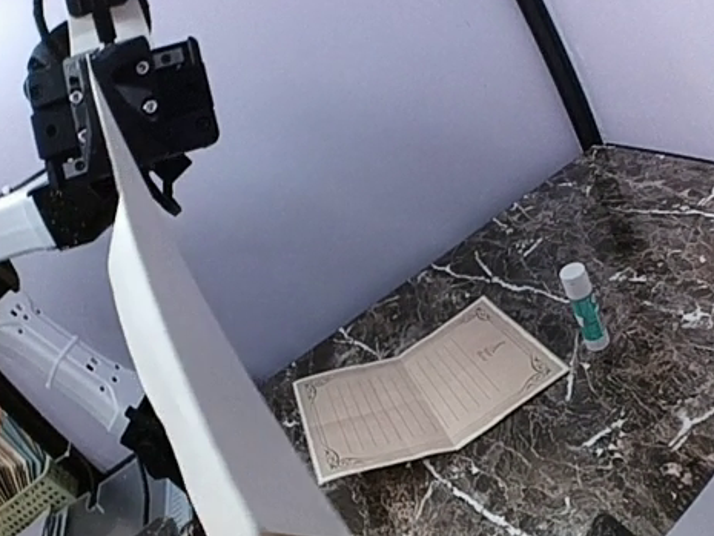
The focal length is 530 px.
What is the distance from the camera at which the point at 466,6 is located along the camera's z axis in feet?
2.372

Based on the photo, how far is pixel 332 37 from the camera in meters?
0.680

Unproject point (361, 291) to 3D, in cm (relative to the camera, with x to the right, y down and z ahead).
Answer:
(0.7, 3.4, 78.8)

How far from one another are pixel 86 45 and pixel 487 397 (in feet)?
1.433

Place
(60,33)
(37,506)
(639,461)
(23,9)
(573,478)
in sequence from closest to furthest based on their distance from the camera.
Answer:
(60,33) < (639,461) < (573,478) < (23,9) < (37,506)

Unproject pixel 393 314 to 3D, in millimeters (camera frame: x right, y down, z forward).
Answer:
(49, 62, 703)

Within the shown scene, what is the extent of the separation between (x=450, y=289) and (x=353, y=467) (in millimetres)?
309

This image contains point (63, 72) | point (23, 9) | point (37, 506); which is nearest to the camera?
point (63, 72)

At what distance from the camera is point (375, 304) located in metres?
0.798

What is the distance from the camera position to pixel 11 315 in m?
0.479

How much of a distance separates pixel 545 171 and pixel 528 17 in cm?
25.8

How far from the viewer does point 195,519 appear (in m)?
0.538

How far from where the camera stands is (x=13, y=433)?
788mm

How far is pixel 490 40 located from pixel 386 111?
0.210 meters

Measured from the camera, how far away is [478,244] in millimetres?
732

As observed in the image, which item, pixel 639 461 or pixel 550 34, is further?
pixel 550 34

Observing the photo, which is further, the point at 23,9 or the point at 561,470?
the point at 23,9

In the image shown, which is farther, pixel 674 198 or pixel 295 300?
pixel 295 300

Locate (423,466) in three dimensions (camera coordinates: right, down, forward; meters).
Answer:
(0.060, 0.181, 0.456)

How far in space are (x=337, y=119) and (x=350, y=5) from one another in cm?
16.5

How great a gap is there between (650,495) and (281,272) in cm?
56.0

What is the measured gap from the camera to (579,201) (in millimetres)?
676

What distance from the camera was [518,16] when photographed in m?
0.752
